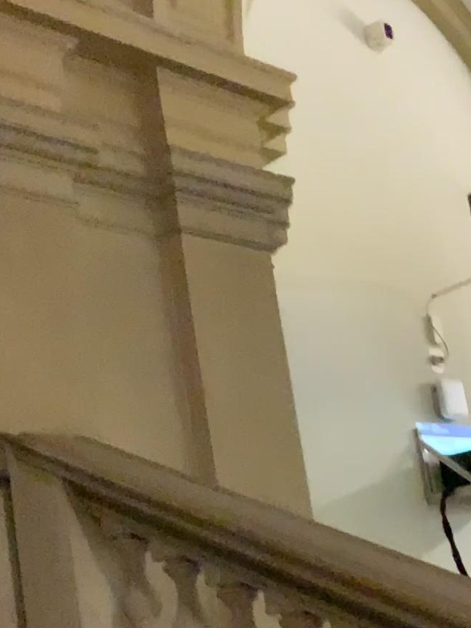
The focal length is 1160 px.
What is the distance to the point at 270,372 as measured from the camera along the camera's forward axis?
472 cm

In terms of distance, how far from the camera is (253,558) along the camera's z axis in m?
2.80

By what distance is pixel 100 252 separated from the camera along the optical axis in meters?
4.41

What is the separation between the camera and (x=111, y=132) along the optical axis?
458cm

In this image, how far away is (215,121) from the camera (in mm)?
4916

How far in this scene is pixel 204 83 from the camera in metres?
4.90

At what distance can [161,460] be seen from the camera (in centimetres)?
444

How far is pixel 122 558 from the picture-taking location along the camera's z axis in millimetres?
3356
